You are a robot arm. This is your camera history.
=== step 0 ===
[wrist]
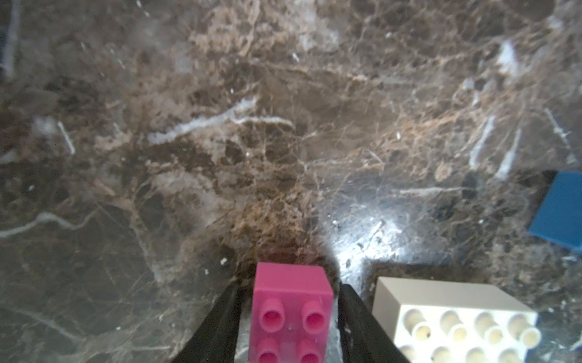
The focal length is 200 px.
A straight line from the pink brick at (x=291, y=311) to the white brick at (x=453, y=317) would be 7.0 cm long.
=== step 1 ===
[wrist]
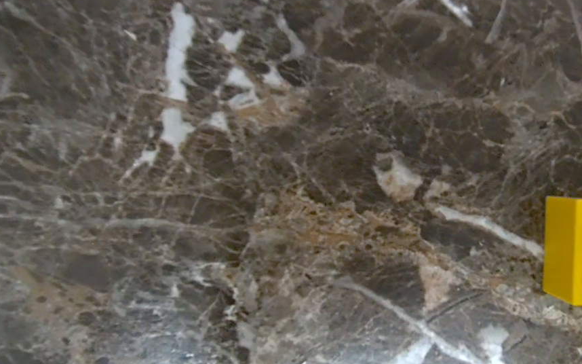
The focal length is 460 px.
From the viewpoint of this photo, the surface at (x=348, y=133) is 14.6 cm away.
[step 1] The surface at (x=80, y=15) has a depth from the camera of 14.7 cm.
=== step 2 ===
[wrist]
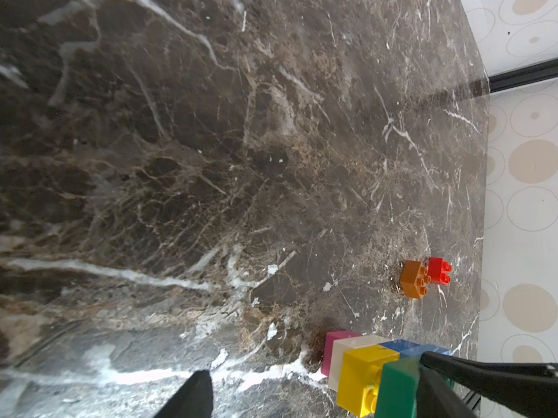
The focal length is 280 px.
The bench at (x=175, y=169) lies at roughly 15.2 cm from the camera.
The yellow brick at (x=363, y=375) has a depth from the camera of 16.6 cm.
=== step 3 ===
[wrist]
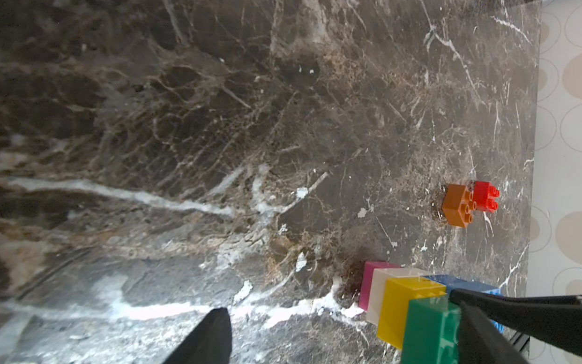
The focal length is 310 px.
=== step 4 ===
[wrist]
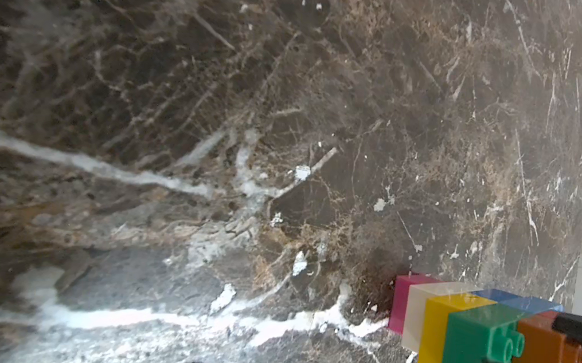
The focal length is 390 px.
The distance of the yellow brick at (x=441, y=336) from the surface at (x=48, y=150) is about 16.0 cm.
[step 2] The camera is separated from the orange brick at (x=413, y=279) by 31.2 cm.
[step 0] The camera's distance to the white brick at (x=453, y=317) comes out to 8.6 cm.
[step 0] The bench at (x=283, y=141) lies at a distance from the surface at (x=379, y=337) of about 7.4 cm.
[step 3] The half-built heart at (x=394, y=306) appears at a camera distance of 18.0 cm.
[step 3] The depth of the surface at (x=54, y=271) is 12.7 cm.
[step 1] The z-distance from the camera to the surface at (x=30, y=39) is 14.7 cm.
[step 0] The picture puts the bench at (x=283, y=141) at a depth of 8.9 cm.
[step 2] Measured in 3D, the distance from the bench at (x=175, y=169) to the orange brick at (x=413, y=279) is 28.1 cm.
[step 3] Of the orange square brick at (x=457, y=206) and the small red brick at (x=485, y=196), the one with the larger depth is the small red brick.
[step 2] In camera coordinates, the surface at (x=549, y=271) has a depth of 57.7 cm.
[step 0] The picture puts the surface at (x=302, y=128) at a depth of 8.9 cm.
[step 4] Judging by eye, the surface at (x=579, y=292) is 65.7 cm from the camera.
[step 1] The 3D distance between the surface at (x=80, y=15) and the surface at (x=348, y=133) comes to 8.0 cm.
